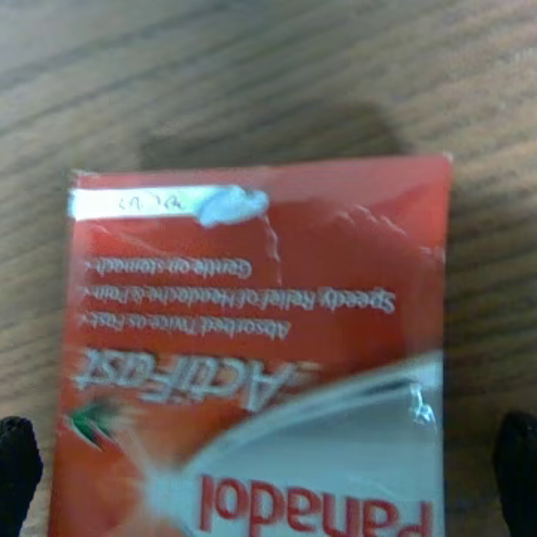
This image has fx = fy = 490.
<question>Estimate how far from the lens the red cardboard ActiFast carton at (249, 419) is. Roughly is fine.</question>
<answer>0.08 m</answer>
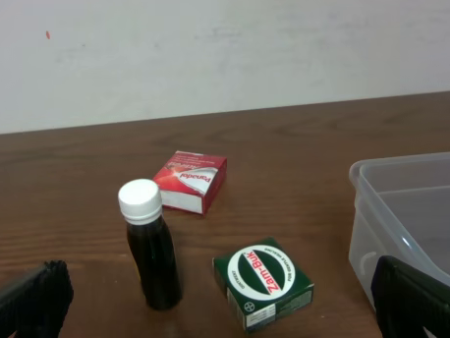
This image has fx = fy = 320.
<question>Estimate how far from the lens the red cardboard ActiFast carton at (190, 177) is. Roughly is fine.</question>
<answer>0.38 m</answer>
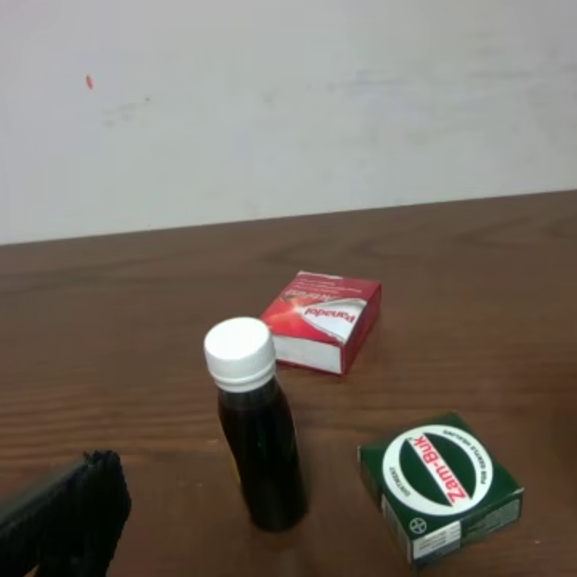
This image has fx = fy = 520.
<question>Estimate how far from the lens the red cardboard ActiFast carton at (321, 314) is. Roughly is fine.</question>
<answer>0.38 m</answer>
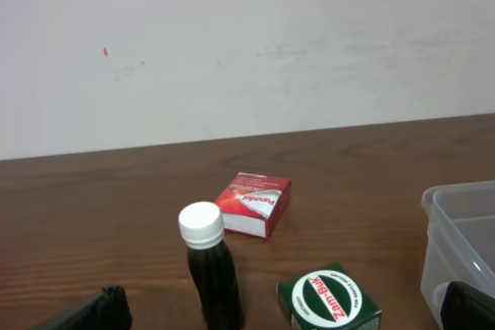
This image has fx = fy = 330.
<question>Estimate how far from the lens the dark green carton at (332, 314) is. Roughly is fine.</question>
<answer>0.25 m</answer>
